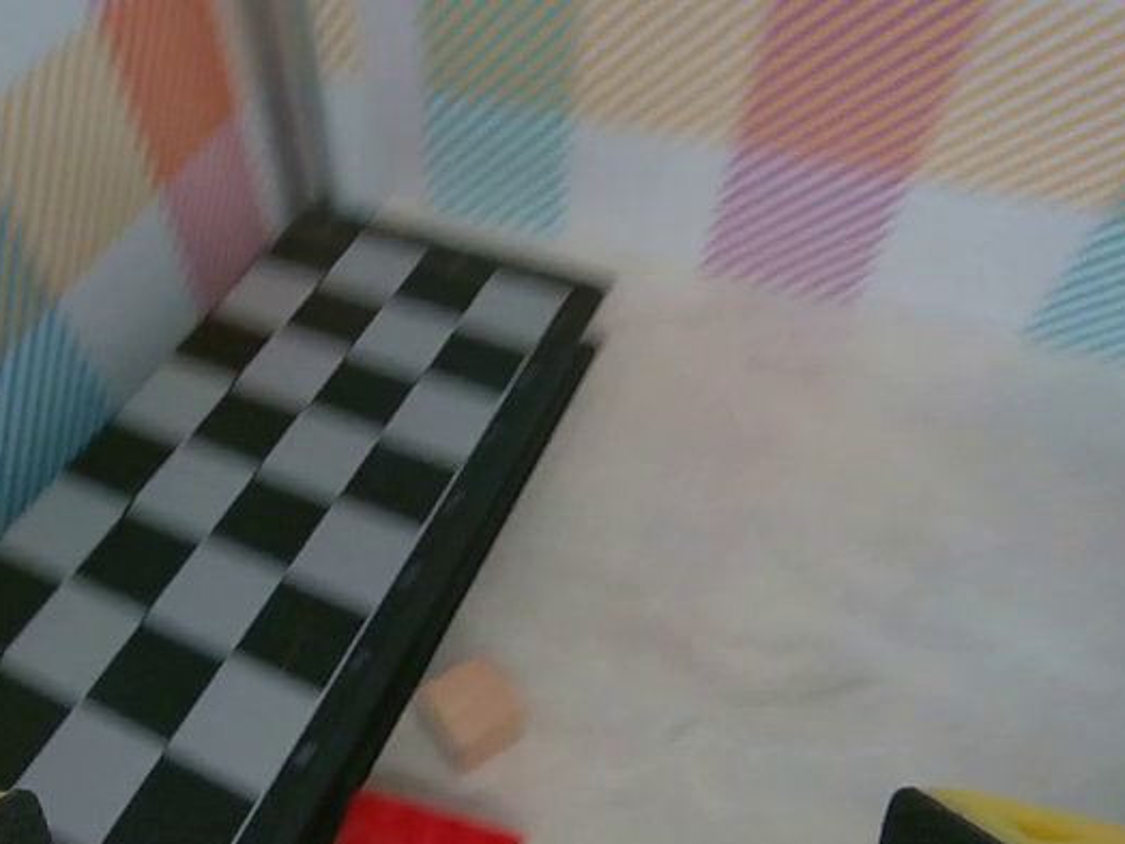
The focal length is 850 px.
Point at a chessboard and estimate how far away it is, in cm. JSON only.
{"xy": [278, 559], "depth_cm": 34.0}
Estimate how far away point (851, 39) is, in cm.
37.8
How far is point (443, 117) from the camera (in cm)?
48.4
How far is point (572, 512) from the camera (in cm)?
39.9
